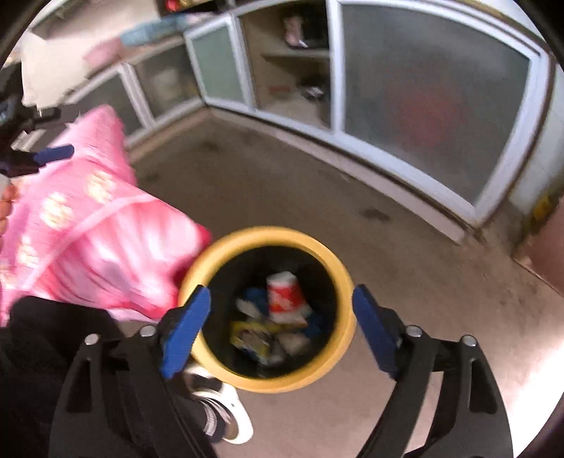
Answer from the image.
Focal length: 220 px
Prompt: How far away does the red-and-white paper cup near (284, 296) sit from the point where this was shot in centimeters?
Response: Approx. 43.0cm.

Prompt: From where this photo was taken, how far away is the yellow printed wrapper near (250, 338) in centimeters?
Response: Approx. 43.4cm.

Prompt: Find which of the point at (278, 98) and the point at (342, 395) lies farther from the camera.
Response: The point at (278, 98).

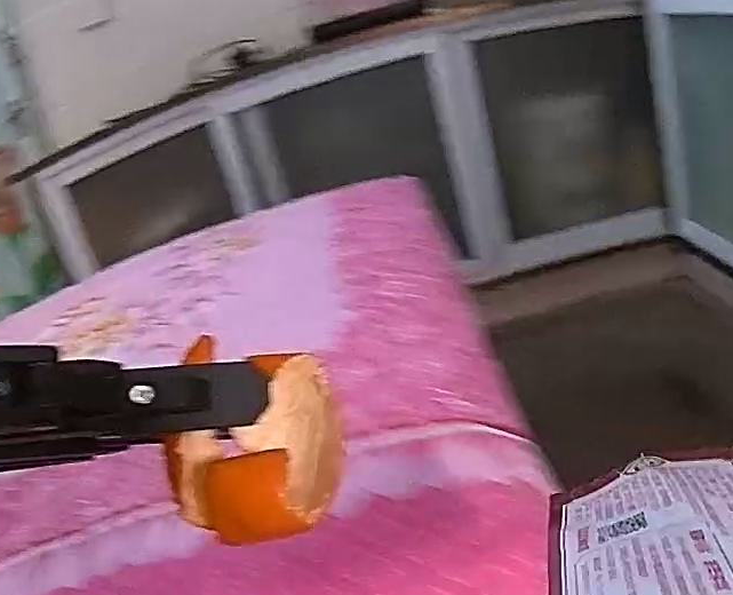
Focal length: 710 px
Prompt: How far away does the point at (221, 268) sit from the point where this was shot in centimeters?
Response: Approx. 77.2cm.

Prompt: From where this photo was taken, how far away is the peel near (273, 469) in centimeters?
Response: Approx. 17.9cm.

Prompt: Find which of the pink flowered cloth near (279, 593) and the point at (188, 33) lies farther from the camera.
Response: The point at (188, 33).

